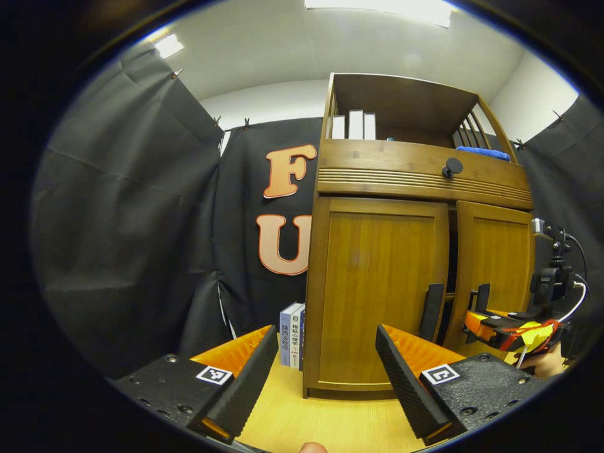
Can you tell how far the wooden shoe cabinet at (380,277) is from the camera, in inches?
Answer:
I'd say 13.2 in.
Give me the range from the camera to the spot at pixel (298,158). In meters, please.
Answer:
It's 0.965 m away.
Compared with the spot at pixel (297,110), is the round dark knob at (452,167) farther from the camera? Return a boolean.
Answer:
False
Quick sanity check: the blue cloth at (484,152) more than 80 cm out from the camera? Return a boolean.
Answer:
False
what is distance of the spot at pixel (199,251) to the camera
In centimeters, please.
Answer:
Roughly 84.7 cm from the viewpoint.
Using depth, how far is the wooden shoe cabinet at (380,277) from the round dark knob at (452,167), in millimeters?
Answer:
About 285 mm, straight-line.
